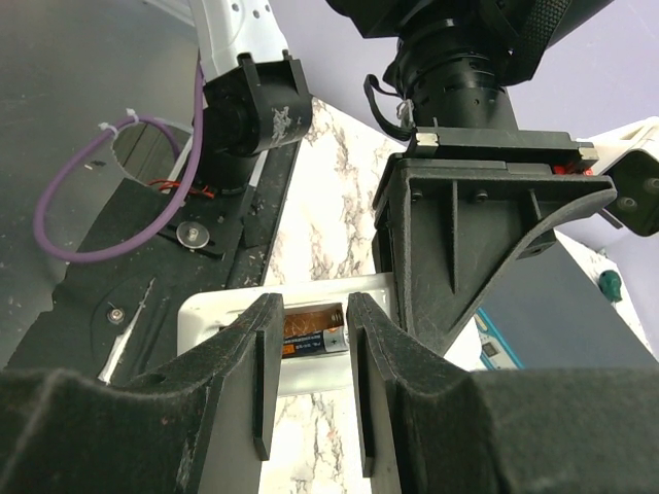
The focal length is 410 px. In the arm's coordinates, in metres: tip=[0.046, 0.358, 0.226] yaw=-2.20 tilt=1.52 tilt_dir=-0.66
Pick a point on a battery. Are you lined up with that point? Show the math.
Battery: at (327, 340)
Spot straight below the gripper: (184, 428)
Offset right in the picture ~ 0.017 m
Offset up in the picture ~ -0.003 m
Picture right, in the arm's axes = (cos(yaw), sin(yaw)) = (cos(-2.20), sin(-2.20)) = (-0.589, -0.808)
Picture up, in the arm's axes = (-sin(yaw), cos(yaw)) = (0.808, -0.589)
Move = offset right * picture right + offset up * picture up = 0.017 * (-0.589, -0.808) + (-0.003) * (0.808, -0.589) = (-0.012, -0.012) m
Goal = tip + move = (0.046, 0.358) + (-0.012, -0.012) = (0.034, 0.346) m
Distance to move = sqrt((-0.012)**2 + (-0.012)**2) = 0.017 m
Lined up (within 0.02 m)? 0.017 < 0.02, so yes
